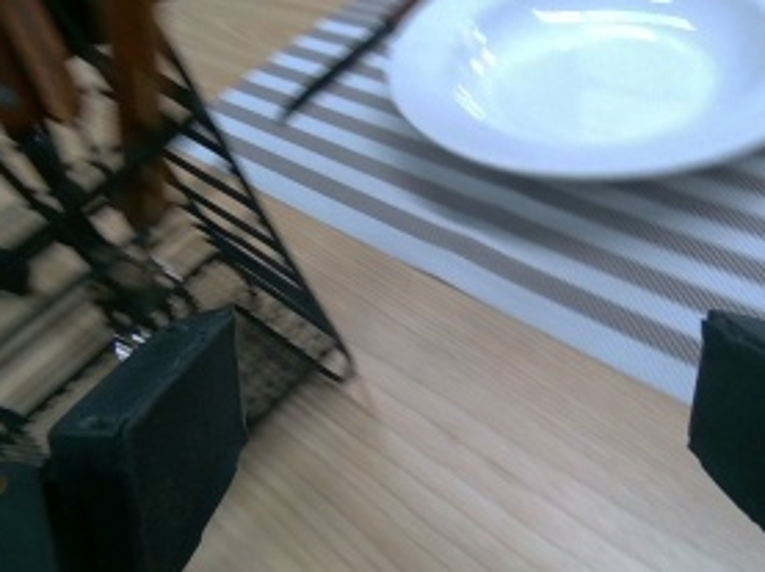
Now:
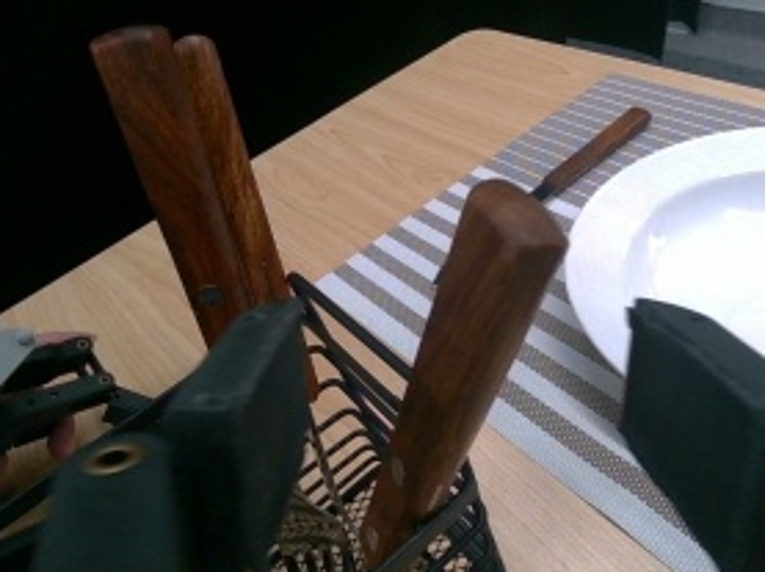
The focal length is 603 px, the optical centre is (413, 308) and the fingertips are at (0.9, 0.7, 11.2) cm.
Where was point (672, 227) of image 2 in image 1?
[488, 33]
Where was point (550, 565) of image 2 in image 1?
[382, 321]
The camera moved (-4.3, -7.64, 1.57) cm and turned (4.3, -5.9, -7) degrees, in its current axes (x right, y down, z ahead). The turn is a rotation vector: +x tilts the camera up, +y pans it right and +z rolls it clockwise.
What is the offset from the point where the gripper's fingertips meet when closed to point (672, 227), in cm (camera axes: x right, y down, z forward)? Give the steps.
Same point in image 1: (488, 33)
Lens distortion: small
Without the rotation = (488, 33) rotated by (-4.3, 5.9, 7) degrees = (579, 96)
Disparity in y = 96 - 227 = -131 px
Pixels from centre = 96 - 308 = -212 px
Depth = (focal length * move down - pixels from centre * move ahead) / disparity = (603 * (-7.64) - (-212) * 1.57) / (-131) = (-4606.92 - (-332.84)) / (-131) = -4274.08 / (-131) = 32.6 cm
Right of the camera: about 14.2 cm
Down from the camera: about -4.4 cm
From the fingertips = (right, down, depth) - fingertips = (14.2, -4.4, 32.6) - (0.9, 0.7, 11.2) = (13.3, -5.1, 21.4) cm
Would closing now pinch that exact spot? no
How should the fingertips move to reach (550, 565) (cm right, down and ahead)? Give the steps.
Same point in image 1: (382, 321)
Lens distortion: small
Without the rotation = (382, 321) rotated by (-4.3, 5.9, 7) degrees = (440, 366)
Disparity in y = 366 - 565 = -199 px
Pixels from centre = 366 - 308 = 58 px
Depth = (focal length * move down - pixels from centre * move ahead) / disparity = (603 * (-7.64) - 58 * 1.57) / (-199) = (-4606.92 - 91.06) / (-199) = -4697.98 / (-199) = 23.6 cm
Right of the camera = (x - centre x) * depth / focal length = (550 - 413) * 23.6 / 603 = 5.4 cm
Down from the camera = (y - centre y) * depth / focal length = (565 - 308) * 23.6 / 603 = 10.1 cm
From the fingertips = (right, down, depth) - fingertips = (5.4, 10.1, 23.6) - (0.9, 0.7, 11.2) = (4.5, 9.4, 12.4) cm
Would closing now pinch that exact spot? no
